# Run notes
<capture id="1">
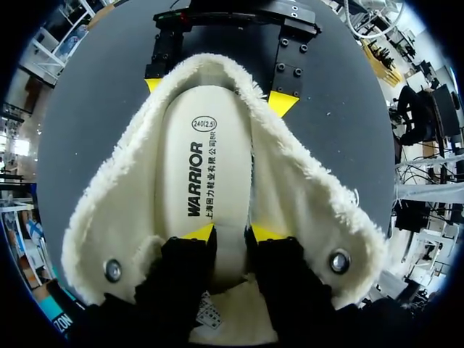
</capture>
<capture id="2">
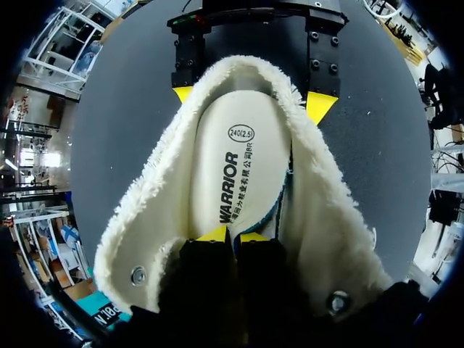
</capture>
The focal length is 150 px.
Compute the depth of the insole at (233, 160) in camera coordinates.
98 mm
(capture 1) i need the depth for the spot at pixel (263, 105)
74 mm
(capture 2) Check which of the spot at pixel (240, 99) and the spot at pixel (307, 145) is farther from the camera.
the spot at pixel (240, 99)
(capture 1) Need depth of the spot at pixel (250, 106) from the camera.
77 mm
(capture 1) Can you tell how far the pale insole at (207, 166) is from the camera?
100 mm
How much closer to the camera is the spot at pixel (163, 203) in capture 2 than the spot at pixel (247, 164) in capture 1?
33 mm
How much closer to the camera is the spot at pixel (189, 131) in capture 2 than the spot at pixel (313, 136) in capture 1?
41 mm
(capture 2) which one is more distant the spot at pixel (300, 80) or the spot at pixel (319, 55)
the spot at pixel (300, 80)
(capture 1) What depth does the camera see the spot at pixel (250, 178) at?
101 mm
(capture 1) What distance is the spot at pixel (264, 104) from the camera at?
75 mm
